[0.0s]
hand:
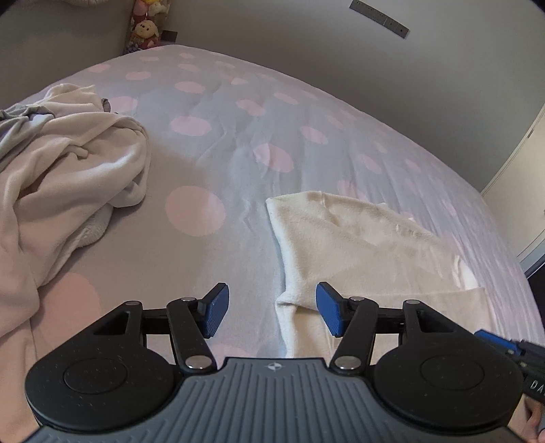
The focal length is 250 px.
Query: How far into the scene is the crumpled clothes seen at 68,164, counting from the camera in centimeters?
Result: 17.6 cm
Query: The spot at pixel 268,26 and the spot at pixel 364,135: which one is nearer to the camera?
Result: the spot at pixel 364,135
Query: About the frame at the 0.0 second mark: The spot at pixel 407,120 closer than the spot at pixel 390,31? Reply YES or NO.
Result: NO
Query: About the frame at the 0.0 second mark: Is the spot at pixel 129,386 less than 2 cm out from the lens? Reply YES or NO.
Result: NO
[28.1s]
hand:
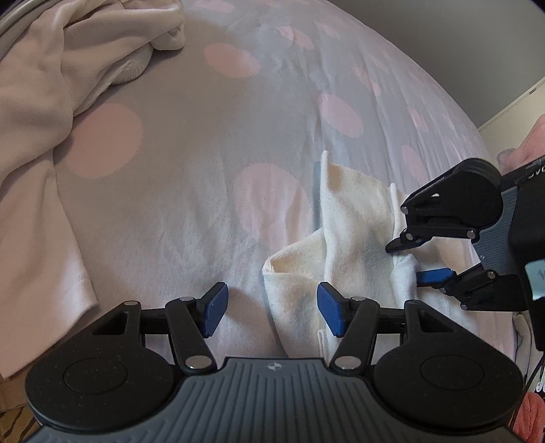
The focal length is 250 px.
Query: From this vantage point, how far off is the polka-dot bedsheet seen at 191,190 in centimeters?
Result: 17.3 cm
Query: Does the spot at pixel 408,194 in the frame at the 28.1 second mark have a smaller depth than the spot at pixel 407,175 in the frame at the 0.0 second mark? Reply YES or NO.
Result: YES
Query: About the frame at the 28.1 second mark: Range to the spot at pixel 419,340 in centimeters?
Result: 6.2 cm
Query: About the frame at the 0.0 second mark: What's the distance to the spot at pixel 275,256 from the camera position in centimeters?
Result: 28.1 cm
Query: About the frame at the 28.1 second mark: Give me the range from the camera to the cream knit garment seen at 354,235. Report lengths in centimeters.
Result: 20.1 cm
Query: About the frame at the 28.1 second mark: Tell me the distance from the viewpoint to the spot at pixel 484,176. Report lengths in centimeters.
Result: 11.5 cm
